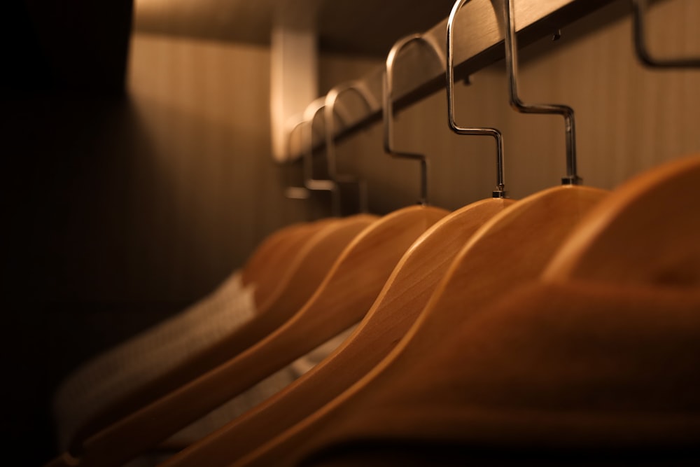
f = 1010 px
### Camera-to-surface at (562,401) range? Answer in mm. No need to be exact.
I'd estimate 409 mm.

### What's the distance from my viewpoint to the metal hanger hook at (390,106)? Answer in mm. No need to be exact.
646 mm from the camera.

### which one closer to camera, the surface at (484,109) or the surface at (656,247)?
The surface at (656,247), by the look of it.

